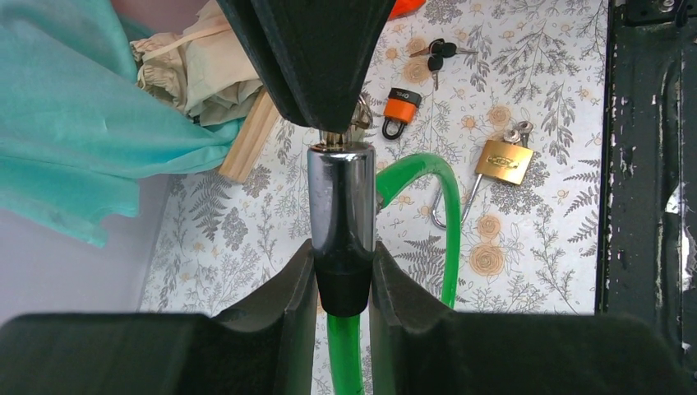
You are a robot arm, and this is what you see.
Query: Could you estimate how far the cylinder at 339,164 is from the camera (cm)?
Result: 10.3 cm
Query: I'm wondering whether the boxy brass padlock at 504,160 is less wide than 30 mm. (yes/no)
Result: no
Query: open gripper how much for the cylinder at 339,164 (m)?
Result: 0.021 m
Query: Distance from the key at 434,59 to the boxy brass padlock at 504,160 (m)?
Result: 0.189 m
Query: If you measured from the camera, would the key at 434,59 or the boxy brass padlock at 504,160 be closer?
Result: the boxy brass padlock
